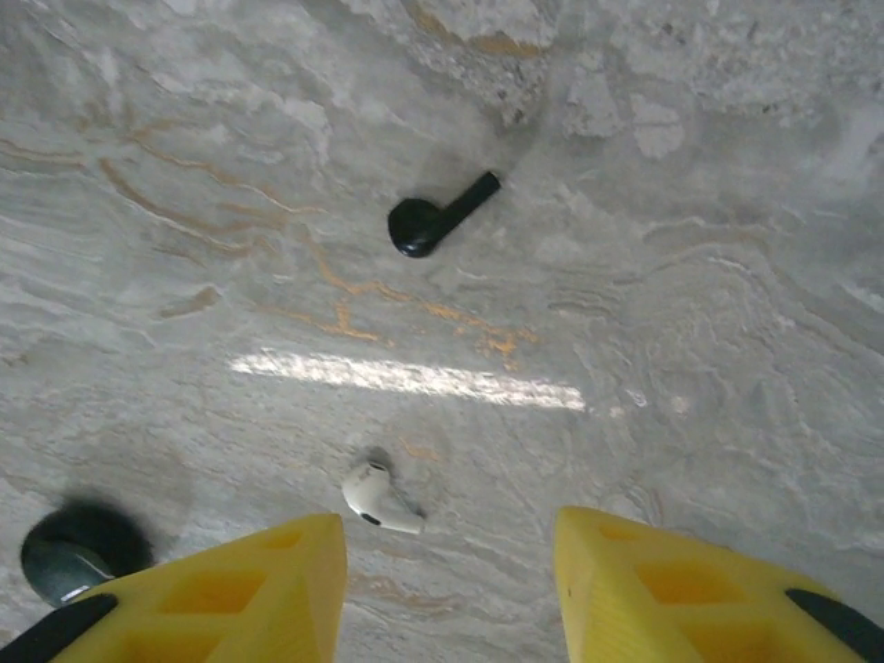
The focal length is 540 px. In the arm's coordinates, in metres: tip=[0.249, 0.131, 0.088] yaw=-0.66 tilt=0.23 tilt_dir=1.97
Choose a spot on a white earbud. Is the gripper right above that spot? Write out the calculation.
White earbud: pixel (369, 493)
Going straight down, the gripper lands at: (497, 367)
Gap right in the image: about -0.040 m
Gap up in the image: about -0.043 m
Image right, in the arm's axes = (cos(yaw), sin(yaw)) = (cos(-0.66), sin(-0.66)) = (0.790, -0.613)
Image up, in the arm's axes = (-sin(yaw), cos(yaw)) = (0.613, 0.790)
Move = gap right * image right + gap up * image up = -0.040 * (0.790, -0.613) + (-0.043) * (0.613, 0.790) = (-0.058, -0.009) m
Goal = tip + move = (0.249, 0.131) + (-0.058, -0.009) = (0.191, 0.122) m
Length of the move = sqrt((-0.058)^2 + (-0.009)^2) = 0.059 m
Lined up (within 0.02 m)? 0.059 >= 0.02, so no
